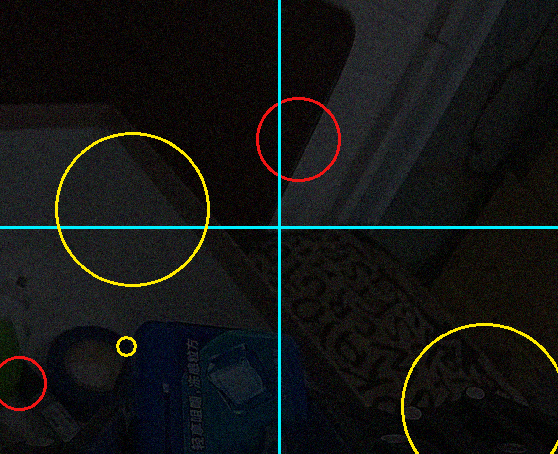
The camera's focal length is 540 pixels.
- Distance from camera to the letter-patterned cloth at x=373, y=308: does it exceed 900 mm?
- no
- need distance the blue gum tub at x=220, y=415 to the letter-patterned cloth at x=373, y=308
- My estimate is 388 mm.
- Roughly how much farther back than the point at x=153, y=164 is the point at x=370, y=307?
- The gap is 212 mm.
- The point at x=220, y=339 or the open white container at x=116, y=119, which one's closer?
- The point at x=220, y=339 is closer to the camera.
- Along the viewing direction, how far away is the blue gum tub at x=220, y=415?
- Estimated at 131 mm.
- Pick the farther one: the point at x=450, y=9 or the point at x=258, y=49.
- Probably the point at x=450, y=9.
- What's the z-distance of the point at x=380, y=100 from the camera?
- 653 mm from the camera.
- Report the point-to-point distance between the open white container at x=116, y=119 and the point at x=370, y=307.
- It comes to 301 mm.
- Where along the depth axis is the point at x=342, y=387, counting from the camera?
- 218 mm or so.
